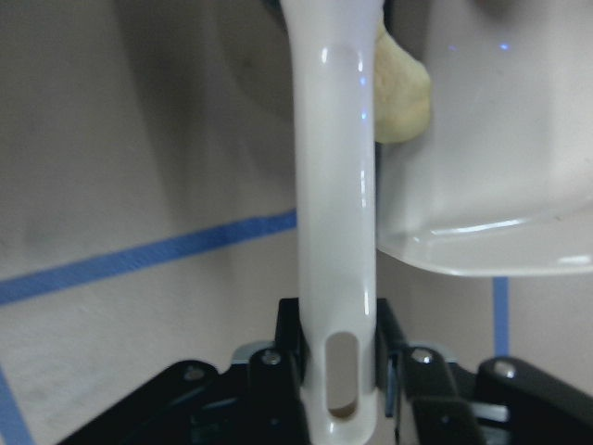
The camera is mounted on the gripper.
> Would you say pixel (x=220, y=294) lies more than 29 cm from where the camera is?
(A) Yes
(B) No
(B)
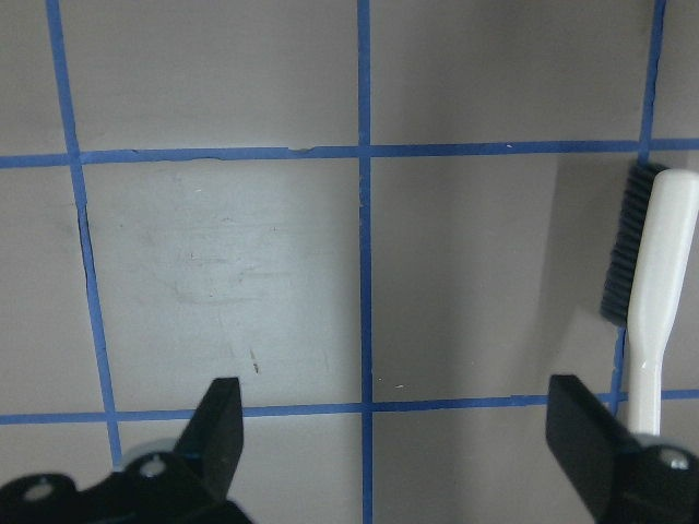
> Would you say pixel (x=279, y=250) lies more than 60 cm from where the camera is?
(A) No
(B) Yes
(A)
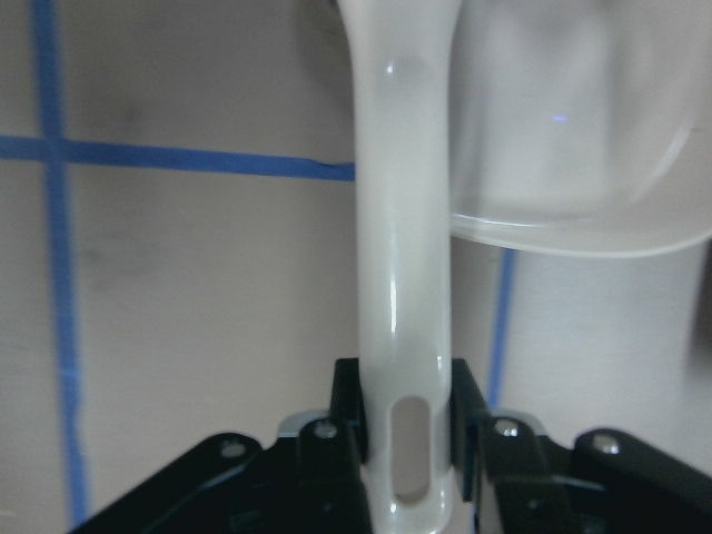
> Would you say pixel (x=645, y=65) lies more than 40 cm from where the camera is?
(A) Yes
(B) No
(B)
